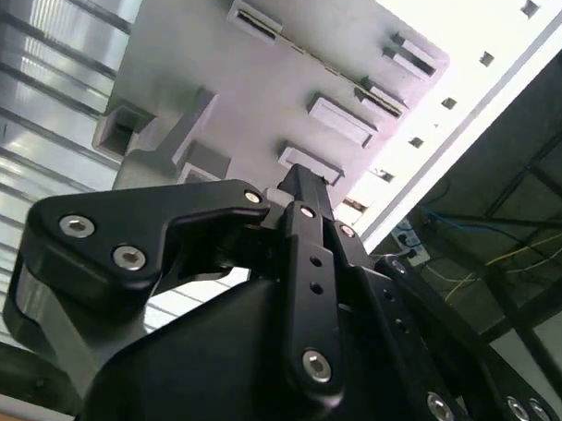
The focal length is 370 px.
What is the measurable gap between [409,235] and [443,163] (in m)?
1.091

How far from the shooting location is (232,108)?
295mm

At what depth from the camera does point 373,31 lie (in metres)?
0.262

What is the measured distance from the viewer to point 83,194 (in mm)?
79

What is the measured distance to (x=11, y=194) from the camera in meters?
0.354

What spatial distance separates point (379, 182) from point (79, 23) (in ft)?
0.906

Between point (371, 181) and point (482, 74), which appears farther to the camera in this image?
point (371, 181)

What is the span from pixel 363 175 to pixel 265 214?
0.229m

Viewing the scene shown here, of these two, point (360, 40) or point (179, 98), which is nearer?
point (360, 40)

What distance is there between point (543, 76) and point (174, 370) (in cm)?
132.0

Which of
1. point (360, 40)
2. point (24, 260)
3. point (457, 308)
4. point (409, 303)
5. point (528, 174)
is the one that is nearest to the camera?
point (24, 260)

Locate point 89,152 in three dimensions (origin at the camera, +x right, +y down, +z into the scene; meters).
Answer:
(-0.174, -0.052, 0.328)

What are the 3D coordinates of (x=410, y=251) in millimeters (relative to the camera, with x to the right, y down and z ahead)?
(494, 156, 1395)

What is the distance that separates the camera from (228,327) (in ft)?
0.242

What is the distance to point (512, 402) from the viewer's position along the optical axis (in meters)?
0.084

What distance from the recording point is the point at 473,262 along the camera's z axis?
4.597 ft

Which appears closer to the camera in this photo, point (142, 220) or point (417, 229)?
point (142, 220)

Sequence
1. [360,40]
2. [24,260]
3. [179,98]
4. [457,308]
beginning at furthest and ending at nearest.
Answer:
[457,308] > [179,98] > [360,40] > [24,260]

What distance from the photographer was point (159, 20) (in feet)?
0.861

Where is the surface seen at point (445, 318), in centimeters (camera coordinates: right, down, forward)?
(4.7, 3.1, 10.6)

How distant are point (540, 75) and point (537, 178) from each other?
345 mm

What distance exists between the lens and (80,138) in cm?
32.0

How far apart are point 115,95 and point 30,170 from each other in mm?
124
